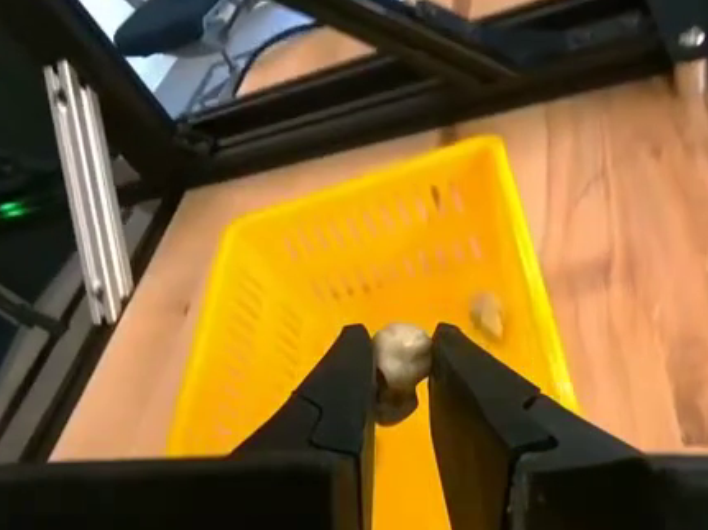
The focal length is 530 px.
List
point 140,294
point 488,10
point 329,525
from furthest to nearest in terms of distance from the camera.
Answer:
point 488,10 → point 140,294 → point 329,525

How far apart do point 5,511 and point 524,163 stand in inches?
9.73

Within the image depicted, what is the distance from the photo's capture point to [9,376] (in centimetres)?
198.0

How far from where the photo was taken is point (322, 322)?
0.24 meters

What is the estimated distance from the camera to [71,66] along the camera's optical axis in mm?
306

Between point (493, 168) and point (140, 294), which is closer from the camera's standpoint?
point (493, 168)

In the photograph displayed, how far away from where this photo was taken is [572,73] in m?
0.26

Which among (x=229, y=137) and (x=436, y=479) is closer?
(x=436, y=479)

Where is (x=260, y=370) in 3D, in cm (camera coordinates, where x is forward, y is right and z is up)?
(19.8, -3.5, -3.9)

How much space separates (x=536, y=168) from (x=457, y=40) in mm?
76

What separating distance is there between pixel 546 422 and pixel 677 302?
140 mm

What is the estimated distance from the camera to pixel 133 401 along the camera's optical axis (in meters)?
0.26

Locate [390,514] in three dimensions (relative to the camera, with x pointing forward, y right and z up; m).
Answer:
(0.173, 0.012, -0.081)

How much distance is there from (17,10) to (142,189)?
12.6 centimetres

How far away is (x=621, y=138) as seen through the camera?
23.4 centimetres

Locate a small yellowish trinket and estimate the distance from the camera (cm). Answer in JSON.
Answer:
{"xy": [399, 361], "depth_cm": 10.3}

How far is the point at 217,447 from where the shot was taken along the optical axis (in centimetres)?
16.8

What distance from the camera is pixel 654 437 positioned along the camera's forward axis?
0.15m
